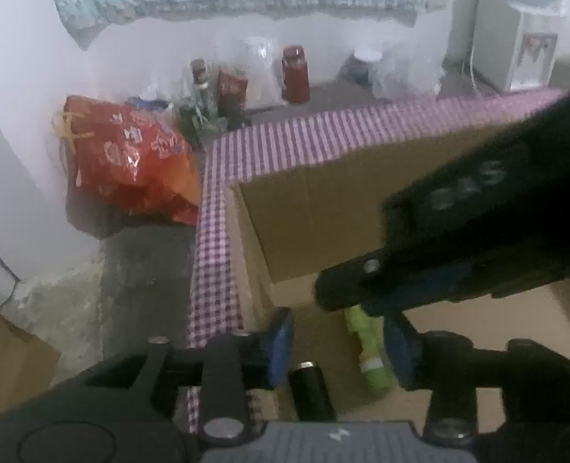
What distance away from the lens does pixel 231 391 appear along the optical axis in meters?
0.08

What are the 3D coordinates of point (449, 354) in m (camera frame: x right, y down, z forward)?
(0.041, 0.032, 0.088)

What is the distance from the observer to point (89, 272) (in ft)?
3.17

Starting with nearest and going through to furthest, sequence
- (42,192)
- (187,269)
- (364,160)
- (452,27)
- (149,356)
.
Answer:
(149,356)
(364,160)
(42,192)
(187,269)
(452,27)

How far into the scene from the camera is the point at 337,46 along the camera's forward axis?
4.173 feet

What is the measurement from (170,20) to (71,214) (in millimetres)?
679

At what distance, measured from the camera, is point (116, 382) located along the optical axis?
80mm

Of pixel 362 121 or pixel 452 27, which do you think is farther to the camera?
pixel 452 27

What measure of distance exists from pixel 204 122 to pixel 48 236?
0.63m

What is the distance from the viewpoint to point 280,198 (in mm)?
248

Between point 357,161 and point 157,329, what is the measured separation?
0.76 m

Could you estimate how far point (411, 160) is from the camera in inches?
9.54

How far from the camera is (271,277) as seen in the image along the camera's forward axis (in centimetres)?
30.2

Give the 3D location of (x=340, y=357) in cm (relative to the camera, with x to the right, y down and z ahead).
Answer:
(3.7, 8.9, 26.1)

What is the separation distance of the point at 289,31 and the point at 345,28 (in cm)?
20.0

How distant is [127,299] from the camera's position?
907mm

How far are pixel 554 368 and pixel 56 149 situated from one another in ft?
3.45

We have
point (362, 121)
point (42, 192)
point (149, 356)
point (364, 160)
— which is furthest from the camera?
point (42, 192)

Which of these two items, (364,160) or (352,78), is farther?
(352,78)

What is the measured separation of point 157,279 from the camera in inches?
37.03

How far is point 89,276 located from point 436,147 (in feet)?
3.22

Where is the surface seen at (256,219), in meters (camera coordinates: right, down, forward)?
(-0.019, -0.008, 0.257)

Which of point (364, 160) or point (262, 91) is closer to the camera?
point (364, 160)
